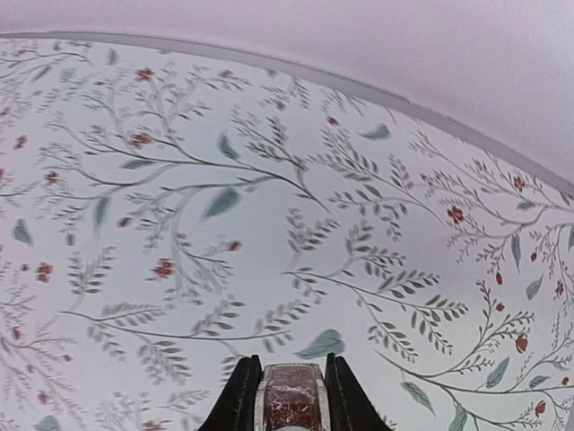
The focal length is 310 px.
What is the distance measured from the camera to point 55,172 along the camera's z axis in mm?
209

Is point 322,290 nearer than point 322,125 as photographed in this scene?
Yes

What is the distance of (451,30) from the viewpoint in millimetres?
181

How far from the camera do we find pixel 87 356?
168 mm

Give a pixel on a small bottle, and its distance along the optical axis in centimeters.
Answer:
[291, 402], 6.9 centimeters

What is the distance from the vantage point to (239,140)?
226 mm

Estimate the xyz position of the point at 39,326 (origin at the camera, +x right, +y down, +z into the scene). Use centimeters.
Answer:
(-19.1, 8.7, 17.0)

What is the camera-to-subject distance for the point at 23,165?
0.209m

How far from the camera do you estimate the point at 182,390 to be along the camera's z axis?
16.9 centimetres

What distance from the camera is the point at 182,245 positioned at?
0.652 feet

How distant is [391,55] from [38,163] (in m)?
0.326

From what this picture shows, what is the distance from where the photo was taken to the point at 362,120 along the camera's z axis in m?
0.239

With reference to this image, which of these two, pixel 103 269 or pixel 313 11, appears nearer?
pixel 103 269

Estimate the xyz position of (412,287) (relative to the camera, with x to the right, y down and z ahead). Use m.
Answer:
(0.087, 0.052, 0.199)

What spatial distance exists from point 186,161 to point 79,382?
0.609 ft

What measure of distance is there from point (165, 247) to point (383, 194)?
6.32 inches

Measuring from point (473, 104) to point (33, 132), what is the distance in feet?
1.380

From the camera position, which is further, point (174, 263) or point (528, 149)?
point (528, 149)
